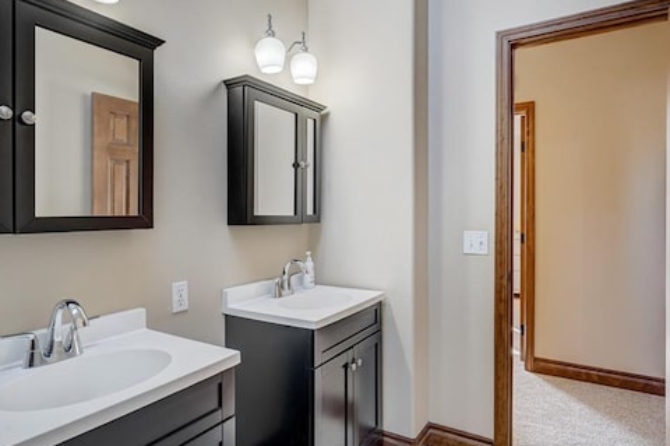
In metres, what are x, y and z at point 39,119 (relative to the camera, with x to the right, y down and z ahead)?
(-0.85, -0.30, 1.21)

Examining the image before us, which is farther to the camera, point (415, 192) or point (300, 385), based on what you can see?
point (415, 192)

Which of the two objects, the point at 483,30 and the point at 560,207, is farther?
the point at 560,207

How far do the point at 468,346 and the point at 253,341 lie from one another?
3.86 ft

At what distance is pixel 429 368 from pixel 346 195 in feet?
3.49

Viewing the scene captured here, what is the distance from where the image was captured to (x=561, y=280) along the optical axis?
3439mm

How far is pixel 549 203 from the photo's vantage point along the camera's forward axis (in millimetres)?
3471

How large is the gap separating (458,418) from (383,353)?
554 millimetres

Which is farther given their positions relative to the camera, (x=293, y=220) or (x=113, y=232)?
(x=293, y=220)

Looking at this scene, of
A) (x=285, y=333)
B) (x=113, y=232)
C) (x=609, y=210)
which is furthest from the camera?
(x=609, y=210)

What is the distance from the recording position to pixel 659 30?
307cm

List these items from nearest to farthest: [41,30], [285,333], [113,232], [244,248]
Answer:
[41,30], [113,232], [285,333], [244,248]

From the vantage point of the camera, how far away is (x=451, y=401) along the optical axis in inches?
94.1

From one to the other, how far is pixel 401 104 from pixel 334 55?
1.77ft

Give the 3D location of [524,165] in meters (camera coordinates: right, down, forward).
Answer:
(1.50, -0.46, 3.56)

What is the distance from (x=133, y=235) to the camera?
5.13 feet

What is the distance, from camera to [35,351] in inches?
47.4

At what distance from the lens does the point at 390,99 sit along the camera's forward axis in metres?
2.31

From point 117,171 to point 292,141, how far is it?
39.8 inches

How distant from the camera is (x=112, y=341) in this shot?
4.70ft

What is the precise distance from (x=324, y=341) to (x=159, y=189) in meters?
0.90

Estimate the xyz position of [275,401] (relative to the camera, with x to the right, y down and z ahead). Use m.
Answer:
(-0.25, 0.75, 1.80)

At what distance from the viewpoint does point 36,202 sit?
1.20 meters
